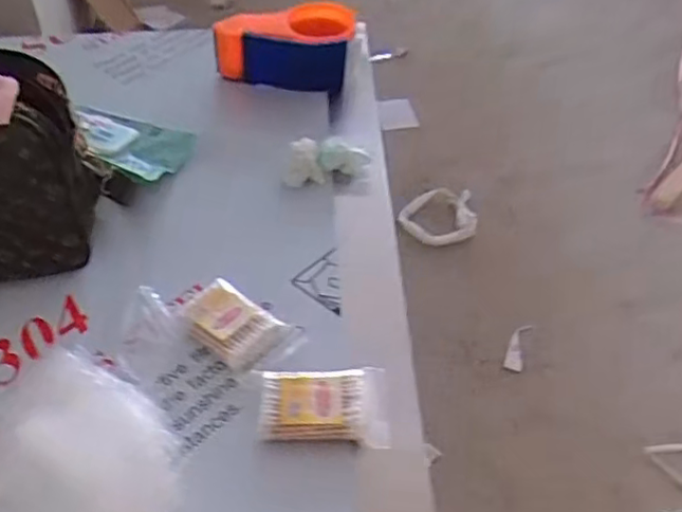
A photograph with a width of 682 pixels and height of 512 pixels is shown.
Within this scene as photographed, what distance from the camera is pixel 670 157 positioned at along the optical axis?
150.3 centimetres

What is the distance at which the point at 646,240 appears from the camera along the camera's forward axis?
130.4 centimetres

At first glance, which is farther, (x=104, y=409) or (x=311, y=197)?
(x=311, y=197)

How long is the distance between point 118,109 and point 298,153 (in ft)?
1.029

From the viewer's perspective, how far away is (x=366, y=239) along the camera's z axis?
70.3 centimetres

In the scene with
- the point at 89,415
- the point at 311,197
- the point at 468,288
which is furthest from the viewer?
the point at 468,288

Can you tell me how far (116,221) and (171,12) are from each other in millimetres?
1607

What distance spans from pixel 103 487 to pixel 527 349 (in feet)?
2.695

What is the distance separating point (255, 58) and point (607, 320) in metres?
0.704

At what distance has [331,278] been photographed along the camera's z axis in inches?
23.54

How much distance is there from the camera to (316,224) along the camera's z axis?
2.330ft

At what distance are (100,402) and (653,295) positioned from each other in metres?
1.030

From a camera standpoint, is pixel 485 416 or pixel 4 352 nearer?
pixel 4 352

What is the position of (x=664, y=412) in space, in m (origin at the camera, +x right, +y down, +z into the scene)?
(0.453, 0.225, 1.056)

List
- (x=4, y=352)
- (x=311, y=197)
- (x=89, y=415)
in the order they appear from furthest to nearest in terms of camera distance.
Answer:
(x=311, y=197) > (x=4, y=352) > (x=89, y=415)

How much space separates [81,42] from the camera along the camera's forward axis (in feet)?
2.864

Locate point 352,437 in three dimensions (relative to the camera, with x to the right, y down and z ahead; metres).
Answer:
(0.008, 0.125, 0.476)

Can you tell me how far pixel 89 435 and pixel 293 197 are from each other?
1.072 feet

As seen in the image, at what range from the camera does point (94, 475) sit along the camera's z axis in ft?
1.427

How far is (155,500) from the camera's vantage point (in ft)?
1.404

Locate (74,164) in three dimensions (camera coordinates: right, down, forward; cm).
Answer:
(-21.2, -7.4, 53.4)

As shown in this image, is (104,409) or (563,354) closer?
(104,409)

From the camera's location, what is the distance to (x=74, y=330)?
53.8cm
